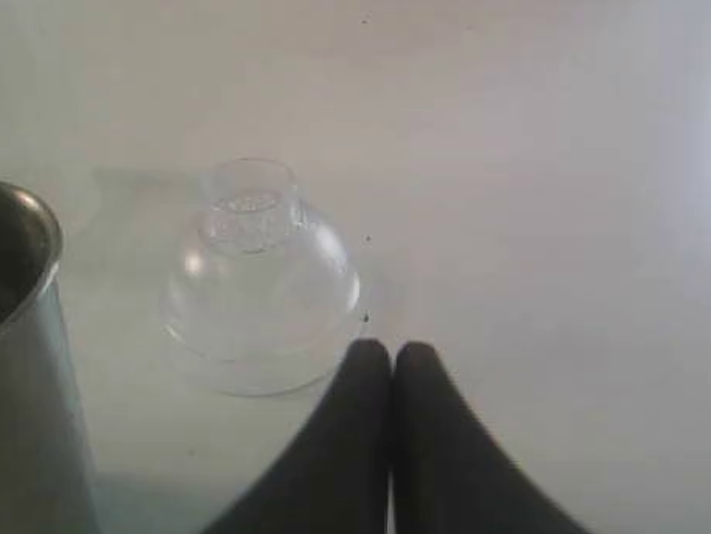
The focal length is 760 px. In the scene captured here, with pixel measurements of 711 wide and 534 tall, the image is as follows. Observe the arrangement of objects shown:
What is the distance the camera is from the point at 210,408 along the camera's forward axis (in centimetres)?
32.6

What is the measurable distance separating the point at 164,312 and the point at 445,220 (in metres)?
0.157

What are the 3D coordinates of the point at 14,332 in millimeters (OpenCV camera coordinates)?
(-82, 16, 192)

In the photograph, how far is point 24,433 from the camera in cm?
21.4

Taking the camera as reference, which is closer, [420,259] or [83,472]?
[83,472]

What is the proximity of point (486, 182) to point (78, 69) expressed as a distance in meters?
0.325

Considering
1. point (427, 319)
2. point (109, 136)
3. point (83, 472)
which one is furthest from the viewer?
point (109, 136)

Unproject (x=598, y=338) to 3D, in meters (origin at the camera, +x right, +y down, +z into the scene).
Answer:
(0.111, 0.033, 0.351)

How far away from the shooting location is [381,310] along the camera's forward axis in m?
0.369

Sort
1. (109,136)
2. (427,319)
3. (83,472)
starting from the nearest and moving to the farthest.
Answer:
(83,472) < (427,319) < (109,136)

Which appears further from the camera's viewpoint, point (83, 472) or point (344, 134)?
point (344, 134)

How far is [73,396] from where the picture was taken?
243 millimetres

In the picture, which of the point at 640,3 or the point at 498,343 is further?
the point at 640,3

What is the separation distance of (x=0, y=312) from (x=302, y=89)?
33.3 centimetres

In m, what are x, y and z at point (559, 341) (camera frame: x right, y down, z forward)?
(0.093, 0.034, 0.350)

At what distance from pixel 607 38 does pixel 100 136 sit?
0.394 meters

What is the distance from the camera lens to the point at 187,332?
0.339 m

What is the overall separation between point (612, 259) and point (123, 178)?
283 millimetres

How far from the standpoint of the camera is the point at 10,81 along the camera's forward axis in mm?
345

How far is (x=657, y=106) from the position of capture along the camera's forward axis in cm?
51.4

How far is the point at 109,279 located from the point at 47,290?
0.623ft

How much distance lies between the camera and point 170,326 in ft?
1.159

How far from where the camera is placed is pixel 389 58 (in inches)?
22.89
